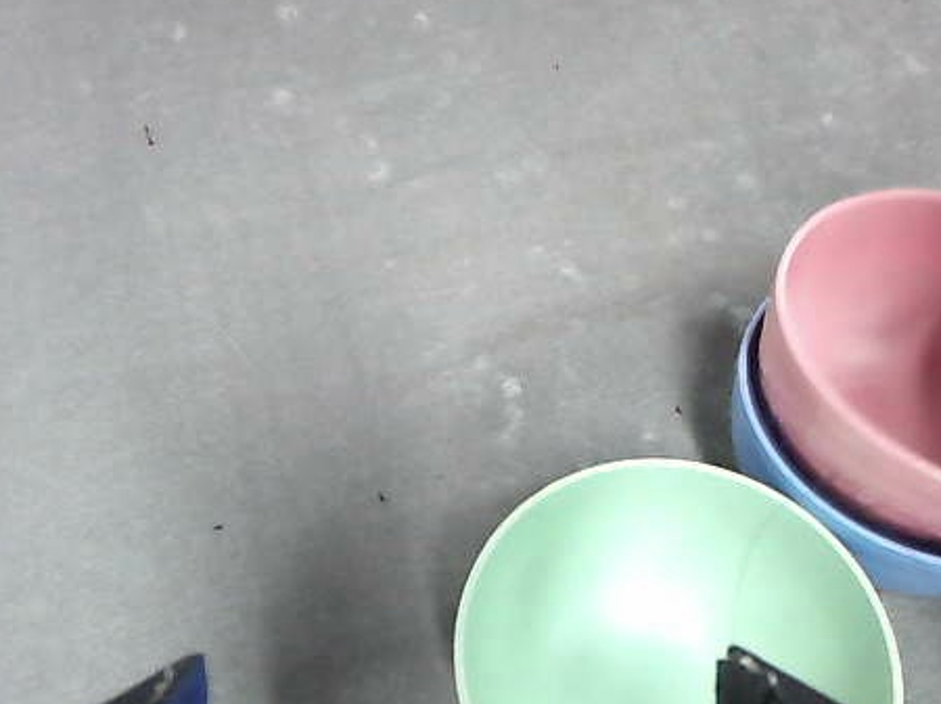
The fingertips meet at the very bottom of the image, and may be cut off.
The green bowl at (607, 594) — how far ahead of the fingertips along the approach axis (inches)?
About 9.2 inches.
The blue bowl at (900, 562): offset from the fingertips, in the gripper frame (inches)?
Right by 6.0 inches, down by 2.7 inches, forward by 7.5 inches.
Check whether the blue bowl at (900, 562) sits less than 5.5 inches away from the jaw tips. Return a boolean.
False
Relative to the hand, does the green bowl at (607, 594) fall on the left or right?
Right.
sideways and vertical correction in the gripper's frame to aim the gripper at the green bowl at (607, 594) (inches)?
Right by 2.3 inches, down by 4.1 inches.
